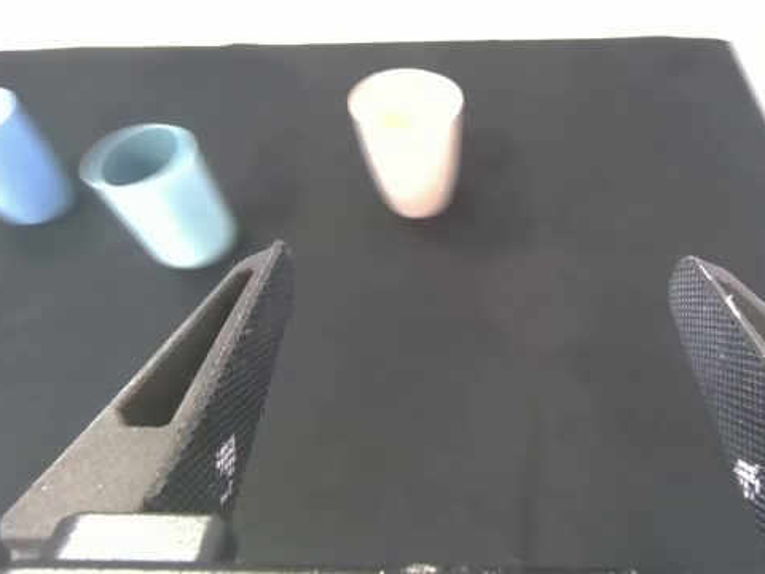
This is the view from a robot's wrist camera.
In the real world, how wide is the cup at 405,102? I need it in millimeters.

Around 77 mm.

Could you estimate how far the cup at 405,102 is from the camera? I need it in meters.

Around 0.424 m.

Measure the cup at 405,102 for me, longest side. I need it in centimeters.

Around 12.0 cm.

